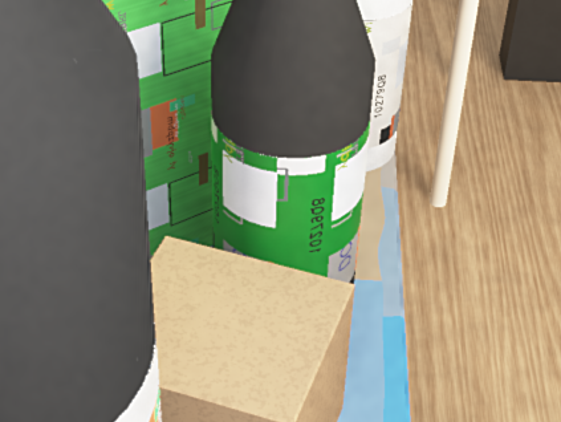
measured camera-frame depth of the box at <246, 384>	14.9 inches
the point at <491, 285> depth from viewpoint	69.3 inches
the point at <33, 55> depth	7.9 inches
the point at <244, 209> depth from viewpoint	16.7 inches
